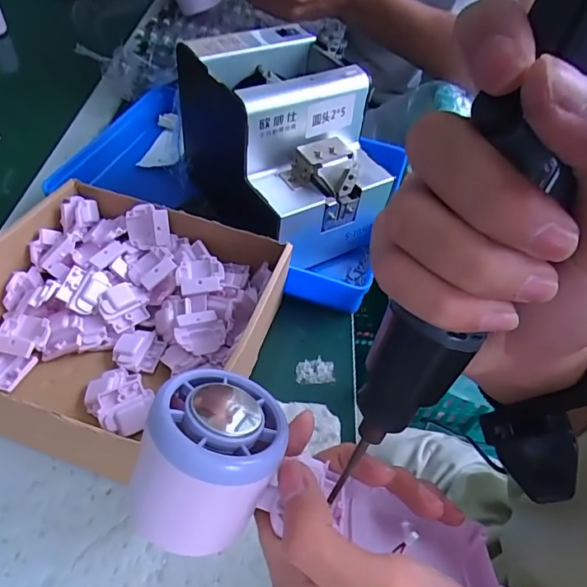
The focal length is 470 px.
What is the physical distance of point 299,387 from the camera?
37.6cm

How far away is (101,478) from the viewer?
1.016 feet

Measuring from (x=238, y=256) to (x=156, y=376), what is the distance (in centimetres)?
12.1

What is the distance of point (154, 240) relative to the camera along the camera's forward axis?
404 millimetres

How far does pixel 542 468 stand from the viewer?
206 mm

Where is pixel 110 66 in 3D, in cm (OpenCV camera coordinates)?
(-26.5, -33.0, 68.8)

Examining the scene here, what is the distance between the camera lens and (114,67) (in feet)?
2.238

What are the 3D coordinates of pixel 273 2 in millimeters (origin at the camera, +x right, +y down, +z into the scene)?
(-25, -357, 582)

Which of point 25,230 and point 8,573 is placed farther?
point 25,230

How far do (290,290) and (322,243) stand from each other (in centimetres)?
5.4

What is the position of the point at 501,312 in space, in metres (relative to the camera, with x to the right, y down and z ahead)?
(0.062, 0.005, 0.140)

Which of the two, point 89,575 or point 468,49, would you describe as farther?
point 468,49

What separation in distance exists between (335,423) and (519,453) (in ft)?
0.521

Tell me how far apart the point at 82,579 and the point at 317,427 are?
17.2 cm

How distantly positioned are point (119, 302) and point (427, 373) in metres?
0.282

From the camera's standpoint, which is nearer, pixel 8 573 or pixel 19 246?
pixel 8 573

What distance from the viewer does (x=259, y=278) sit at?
40.2 cm

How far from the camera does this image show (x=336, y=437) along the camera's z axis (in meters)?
0.346

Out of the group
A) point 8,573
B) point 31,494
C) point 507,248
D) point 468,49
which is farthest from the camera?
point 468,49

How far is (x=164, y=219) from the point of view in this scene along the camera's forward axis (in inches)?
15.63

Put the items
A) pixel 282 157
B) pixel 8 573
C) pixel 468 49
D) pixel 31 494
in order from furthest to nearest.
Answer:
pixel 468 49 → pixel 282 157 → pixel 31 494 → pixel 8 573

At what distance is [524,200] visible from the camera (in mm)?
123

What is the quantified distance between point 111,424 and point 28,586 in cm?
9.7
